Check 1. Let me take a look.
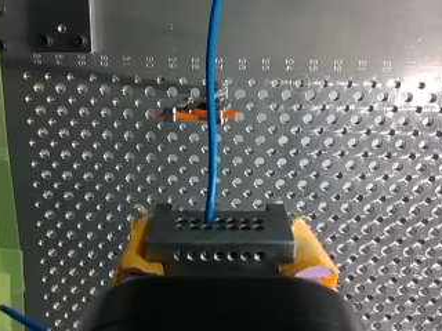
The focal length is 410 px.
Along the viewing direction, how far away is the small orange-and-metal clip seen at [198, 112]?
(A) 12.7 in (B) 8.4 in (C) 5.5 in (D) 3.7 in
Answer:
B
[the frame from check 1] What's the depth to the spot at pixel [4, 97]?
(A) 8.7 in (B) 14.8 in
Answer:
B
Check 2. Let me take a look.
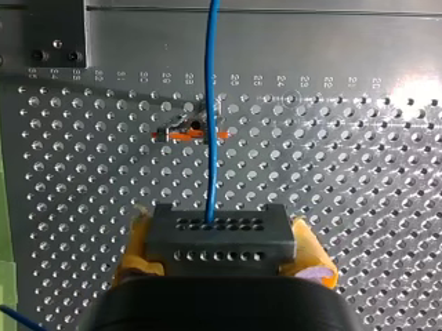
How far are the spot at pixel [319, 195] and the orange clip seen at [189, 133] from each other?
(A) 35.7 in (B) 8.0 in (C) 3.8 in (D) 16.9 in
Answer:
B
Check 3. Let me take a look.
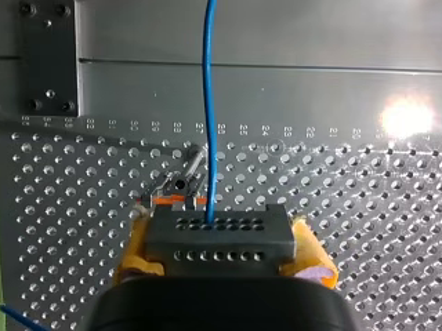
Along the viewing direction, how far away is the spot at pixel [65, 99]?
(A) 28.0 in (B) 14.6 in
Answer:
B
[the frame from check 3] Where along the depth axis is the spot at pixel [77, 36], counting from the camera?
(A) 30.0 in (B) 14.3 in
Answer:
B
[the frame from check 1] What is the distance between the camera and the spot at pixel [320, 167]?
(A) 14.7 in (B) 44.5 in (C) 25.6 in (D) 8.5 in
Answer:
A
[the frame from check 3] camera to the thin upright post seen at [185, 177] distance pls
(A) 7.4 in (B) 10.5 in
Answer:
B
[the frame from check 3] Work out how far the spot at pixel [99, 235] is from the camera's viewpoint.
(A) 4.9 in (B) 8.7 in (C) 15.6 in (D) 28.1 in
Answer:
C
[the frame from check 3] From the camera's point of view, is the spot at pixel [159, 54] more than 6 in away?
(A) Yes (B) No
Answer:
A
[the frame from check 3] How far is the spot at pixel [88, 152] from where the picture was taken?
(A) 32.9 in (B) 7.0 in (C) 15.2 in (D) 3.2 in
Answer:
C
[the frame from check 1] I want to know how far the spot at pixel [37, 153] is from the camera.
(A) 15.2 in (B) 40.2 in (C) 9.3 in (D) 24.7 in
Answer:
A
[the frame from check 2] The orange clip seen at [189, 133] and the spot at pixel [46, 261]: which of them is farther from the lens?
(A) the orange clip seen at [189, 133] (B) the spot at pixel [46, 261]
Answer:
B
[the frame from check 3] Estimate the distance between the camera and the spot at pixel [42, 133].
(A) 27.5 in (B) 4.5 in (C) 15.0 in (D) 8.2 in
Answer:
C
